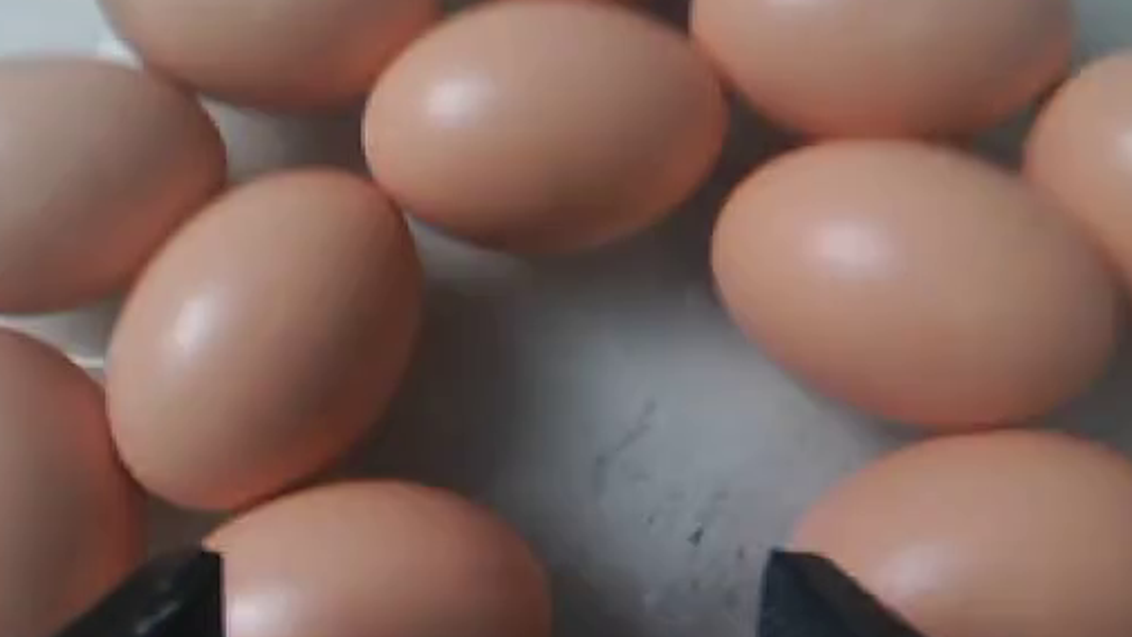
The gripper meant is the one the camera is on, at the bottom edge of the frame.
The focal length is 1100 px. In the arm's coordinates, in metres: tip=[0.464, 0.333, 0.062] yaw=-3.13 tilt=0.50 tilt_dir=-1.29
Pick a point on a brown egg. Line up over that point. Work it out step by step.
Brown egg: at (21, 189)
Going straight down, the gripper lands at: (529, 591)
Error right in the image ≈ -0.074 m
Error up in the image ≈ 0.056 m
Image right, in the arm's axes = (cos(yaw), sin(yaw)) = (cos(-3.13), sin(-3.13)) = (-1.000, -0.012)
Image up, in the arm's axes = (-sin(yaw), cos(yaw)) = (0.012, -1.000)
Move = error right × image right + error up × image up = -0.074 × (-1.000, -0.012) + 0.056 × (0.012, -1.000) = (0.075, -0.055) m
Target = tip + move = (0.464, 0.333) + (0.075, -0.055) = (0.539, 0.278) m
Length of the move = √(0.075² + (-0.055)²) = 0.093 m
Lined up before moving (within 0.02 m)? 0.093 ≥ 0.02, so no
